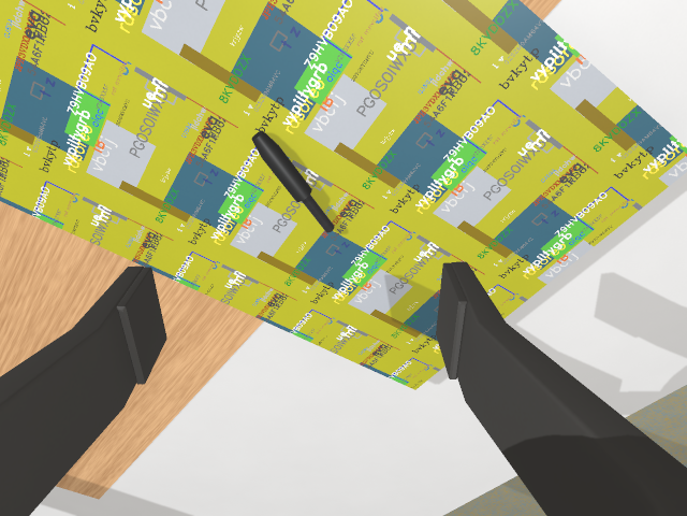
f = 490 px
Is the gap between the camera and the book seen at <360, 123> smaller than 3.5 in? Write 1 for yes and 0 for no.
0

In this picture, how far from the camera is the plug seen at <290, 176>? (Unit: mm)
169 mm.

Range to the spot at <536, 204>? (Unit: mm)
184 mm.

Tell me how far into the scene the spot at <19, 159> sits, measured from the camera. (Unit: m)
0.174 m.

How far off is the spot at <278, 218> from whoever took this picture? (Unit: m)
0.188 m.

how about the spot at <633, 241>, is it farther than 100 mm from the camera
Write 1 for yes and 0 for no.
1

